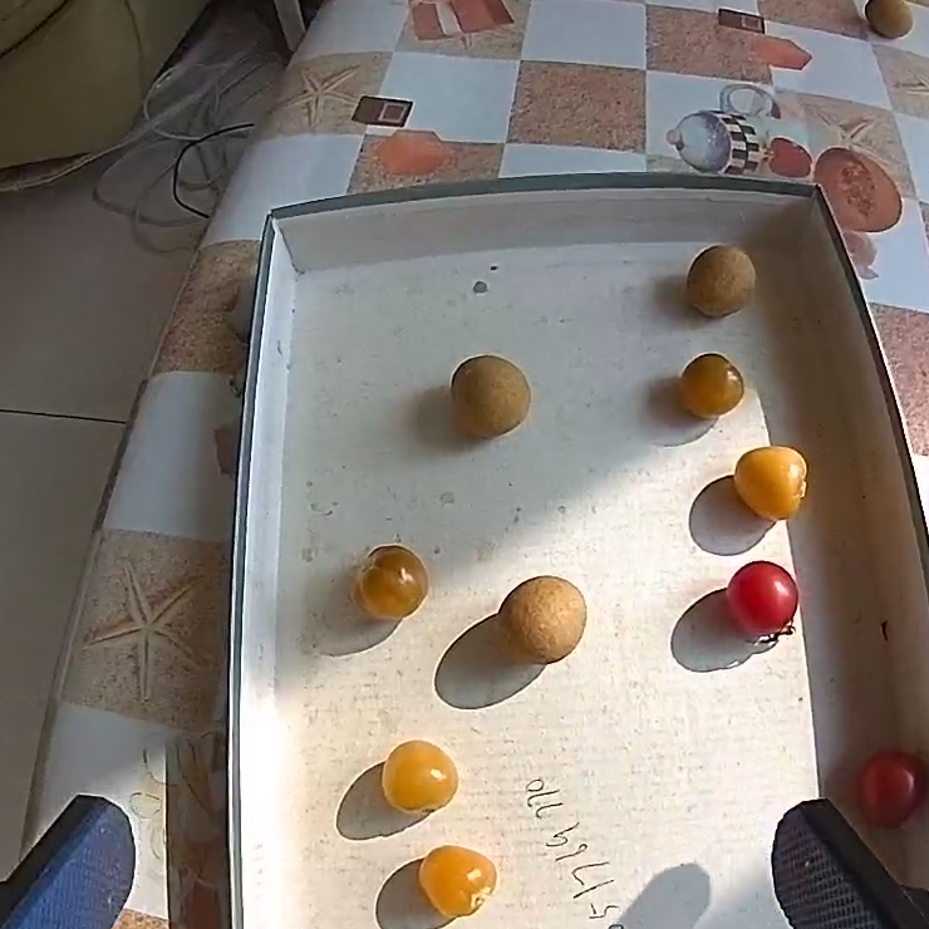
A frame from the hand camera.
Depth reading at the white tray? Tell me briefly.
It's roughly 0.224m from the lens.
How wide is the tan round fruit at 544,614, for grasping purposes? Tell me briefly.
Probably around 0.024m.
What distance is there between the white tray at 663,751 and the tan round fruit at 544,614? Tell me briefly.
Looks like 0.057m.
